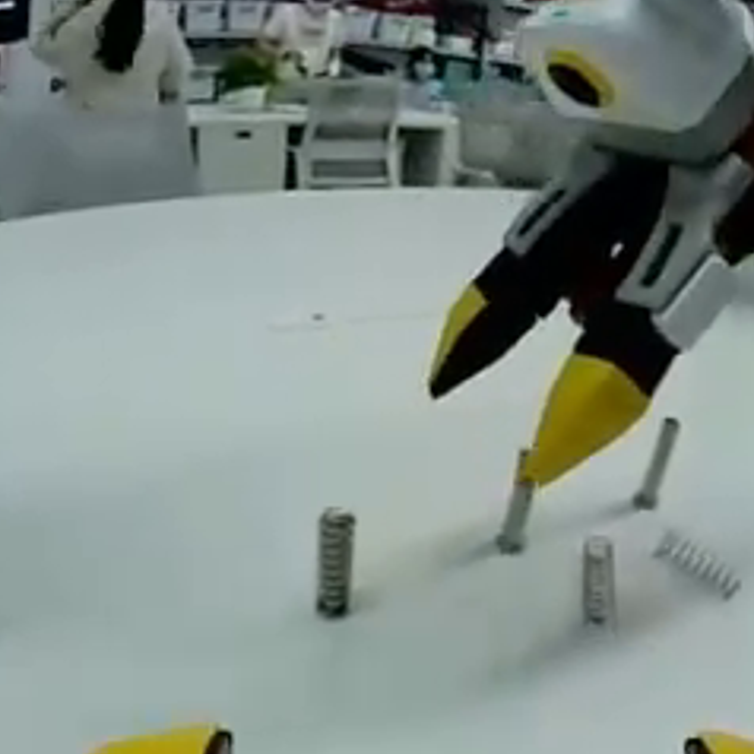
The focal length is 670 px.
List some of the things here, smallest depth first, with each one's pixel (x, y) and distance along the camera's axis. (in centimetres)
- metal spring: [337, 527], 27.1 cm
- metal spring: [597, 552], 35.6 cm
- metal spring: [692, 559], 36.6 cm
- white office chair: [489, 125], 252.3 cm
- white office chair: [350, 137], 289.4 cm
- green potted plant: [248, 74], 306.4 cm

